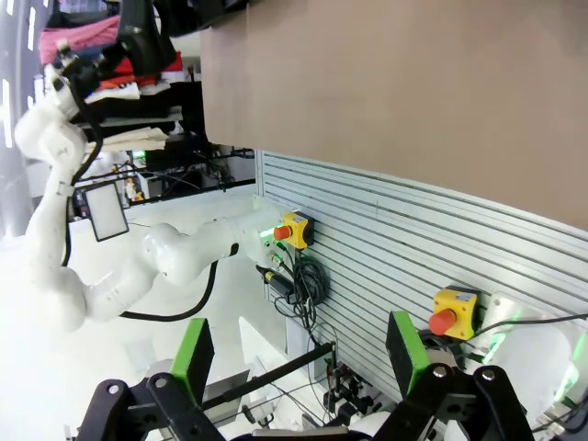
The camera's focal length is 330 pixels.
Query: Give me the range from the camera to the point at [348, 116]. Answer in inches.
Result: About 21 in
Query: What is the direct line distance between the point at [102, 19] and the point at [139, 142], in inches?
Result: About 34 in
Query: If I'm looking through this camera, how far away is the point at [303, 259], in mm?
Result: About 958 mm
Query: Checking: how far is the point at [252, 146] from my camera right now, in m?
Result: About 0.80 m
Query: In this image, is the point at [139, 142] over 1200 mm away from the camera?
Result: Yes
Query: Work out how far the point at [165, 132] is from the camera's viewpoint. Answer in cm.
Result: About 194 cm
